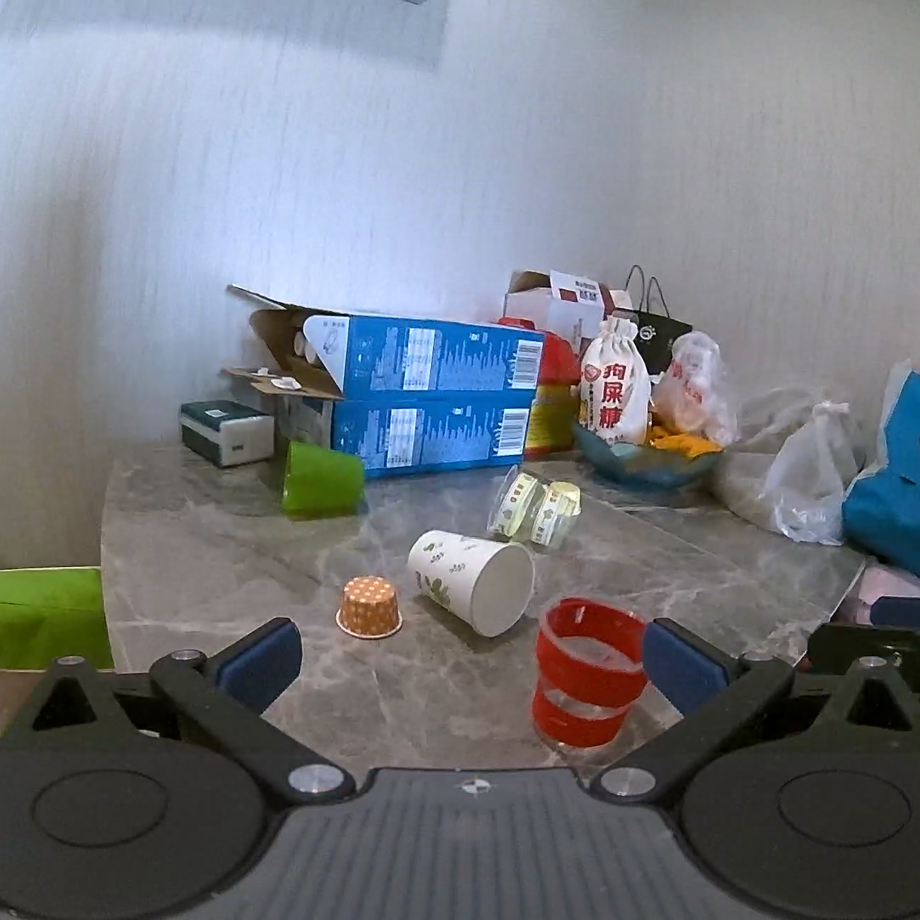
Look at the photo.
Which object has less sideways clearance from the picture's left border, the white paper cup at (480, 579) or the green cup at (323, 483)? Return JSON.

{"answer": "the green cup"}

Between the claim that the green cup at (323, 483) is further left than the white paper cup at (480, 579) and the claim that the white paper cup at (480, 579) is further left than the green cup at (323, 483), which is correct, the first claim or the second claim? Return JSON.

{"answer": "the first claim"}

